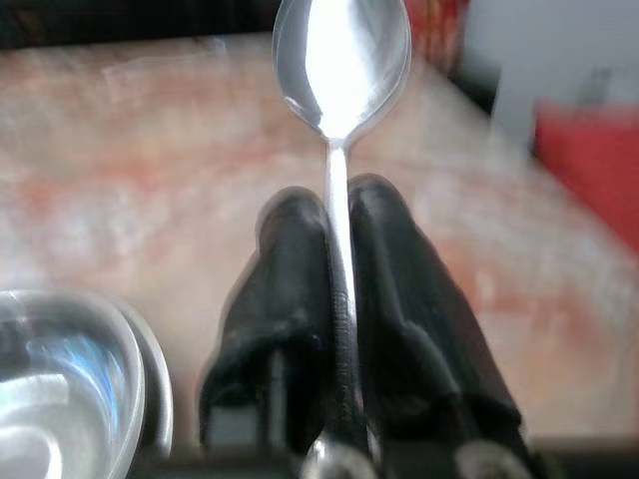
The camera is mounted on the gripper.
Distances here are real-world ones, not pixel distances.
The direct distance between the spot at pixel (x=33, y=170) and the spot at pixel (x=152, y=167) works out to 118 millimeters.
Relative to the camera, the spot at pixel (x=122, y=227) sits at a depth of 313 millimeters.
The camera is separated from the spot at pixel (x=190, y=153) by 407 millimeters.
